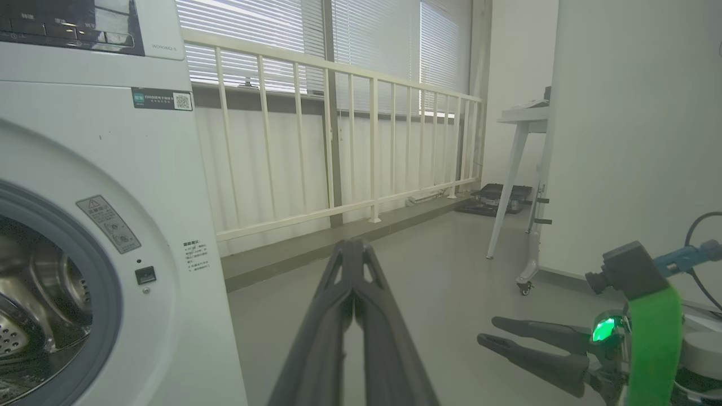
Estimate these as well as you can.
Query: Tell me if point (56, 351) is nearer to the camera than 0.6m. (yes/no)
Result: Yes
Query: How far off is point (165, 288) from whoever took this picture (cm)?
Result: 39
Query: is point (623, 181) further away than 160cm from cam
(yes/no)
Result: No
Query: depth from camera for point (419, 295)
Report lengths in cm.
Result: 113
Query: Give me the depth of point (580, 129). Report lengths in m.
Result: 0.93
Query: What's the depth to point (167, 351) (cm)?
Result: 39
